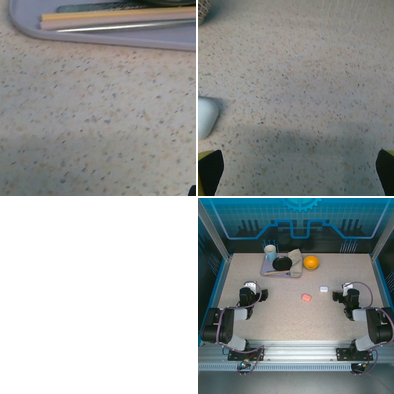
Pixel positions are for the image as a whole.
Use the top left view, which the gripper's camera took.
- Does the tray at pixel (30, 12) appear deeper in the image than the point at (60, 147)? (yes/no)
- yes
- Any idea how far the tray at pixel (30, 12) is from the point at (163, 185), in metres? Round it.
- about 0.18 metres
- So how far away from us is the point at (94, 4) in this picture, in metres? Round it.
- about 0.27 metres
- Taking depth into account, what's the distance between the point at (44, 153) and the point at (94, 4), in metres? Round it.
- about 0.16 metres
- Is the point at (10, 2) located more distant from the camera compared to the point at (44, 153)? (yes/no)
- yes
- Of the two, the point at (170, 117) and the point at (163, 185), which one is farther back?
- the point at (170, 117)
